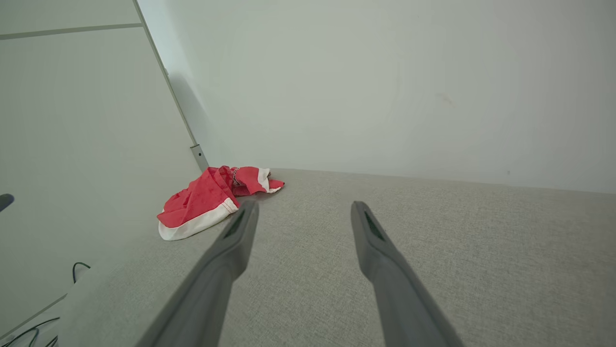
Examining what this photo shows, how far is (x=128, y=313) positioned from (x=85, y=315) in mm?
77

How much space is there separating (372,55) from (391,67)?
58 mm

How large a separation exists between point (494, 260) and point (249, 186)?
35.2 cm

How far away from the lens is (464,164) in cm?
55.8

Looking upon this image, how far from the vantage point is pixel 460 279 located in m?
0.192

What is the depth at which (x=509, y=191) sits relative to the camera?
0.934 ft

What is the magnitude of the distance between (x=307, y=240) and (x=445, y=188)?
8.12 inches

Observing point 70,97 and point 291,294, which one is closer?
point 291,294

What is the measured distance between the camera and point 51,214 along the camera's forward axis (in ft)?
2.260

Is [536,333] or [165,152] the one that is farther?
[165,152]

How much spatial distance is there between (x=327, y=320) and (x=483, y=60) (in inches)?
21.77

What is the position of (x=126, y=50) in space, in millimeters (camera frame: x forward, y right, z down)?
(827, -652, -508)

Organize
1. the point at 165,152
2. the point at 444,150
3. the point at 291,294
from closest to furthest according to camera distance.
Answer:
1. the point at 291,294
2. the point at 444,150
3. the point at 165,152

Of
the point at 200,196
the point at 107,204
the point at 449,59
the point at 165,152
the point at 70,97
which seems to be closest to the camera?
the point at 200,196

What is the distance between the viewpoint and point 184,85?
113.7 centimetres

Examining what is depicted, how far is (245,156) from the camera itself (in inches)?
43.90

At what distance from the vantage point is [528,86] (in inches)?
16.76

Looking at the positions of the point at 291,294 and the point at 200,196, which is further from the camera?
the point at 200,196

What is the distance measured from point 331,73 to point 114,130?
0.791 meters

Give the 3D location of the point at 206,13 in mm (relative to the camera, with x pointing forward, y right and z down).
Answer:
(828, -361, -638)

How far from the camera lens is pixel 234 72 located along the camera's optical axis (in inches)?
34.99

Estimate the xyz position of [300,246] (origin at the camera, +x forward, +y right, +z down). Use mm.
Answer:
(289, -9, 66)

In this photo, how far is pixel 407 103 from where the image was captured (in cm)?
57.2
